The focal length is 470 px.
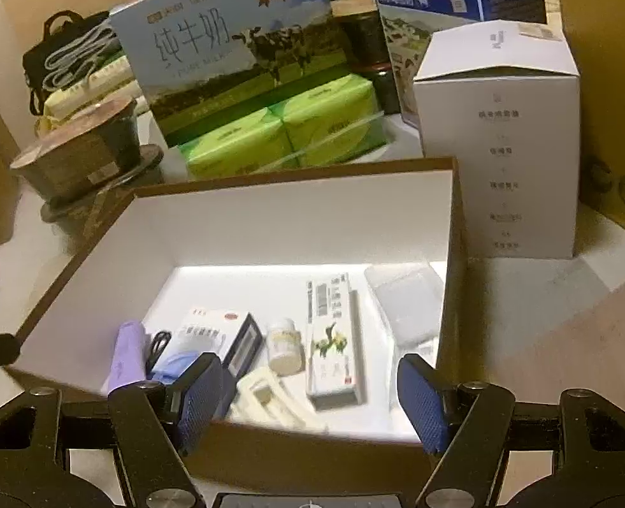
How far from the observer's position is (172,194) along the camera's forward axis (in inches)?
18.97

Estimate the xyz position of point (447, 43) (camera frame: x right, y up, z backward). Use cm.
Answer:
(12.2, 19.0, -39.0)

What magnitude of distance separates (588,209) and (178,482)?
0.501 m

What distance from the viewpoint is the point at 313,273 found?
0.487 metres

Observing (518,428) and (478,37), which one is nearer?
(518,428)

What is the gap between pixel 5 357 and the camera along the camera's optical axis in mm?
246

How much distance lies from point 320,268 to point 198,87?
0.294 m

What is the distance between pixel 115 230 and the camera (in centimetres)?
47.2

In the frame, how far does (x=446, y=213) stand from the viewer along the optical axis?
0.404 meters

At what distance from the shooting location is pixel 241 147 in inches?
22.85

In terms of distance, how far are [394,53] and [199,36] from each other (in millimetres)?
263

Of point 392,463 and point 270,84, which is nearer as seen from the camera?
point 392,463

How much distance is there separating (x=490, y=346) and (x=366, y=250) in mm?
155

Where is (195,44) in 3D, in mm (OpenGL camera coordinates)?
(-147, 265, -550)

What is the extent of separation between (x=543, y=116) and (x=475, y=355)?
196 millimetres

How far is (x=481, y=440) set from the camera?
0.073 metres

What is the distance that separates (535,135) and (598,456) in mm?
331

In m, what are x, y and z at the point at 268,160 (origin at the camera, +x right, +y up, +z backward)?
(-0.056, 0.119, -0.601)

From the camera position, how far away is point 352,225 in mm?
444

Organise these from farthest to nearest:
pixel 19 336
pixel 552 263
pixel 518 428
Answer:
pixel 552 263 > pixel 19 336 > pixel 518 428

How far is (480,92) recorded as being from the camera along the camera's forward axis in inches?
13.10

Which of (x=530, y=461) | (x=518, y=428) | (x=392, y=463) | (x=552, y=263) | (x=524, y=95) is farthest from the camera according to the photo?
(x=552, y=263)
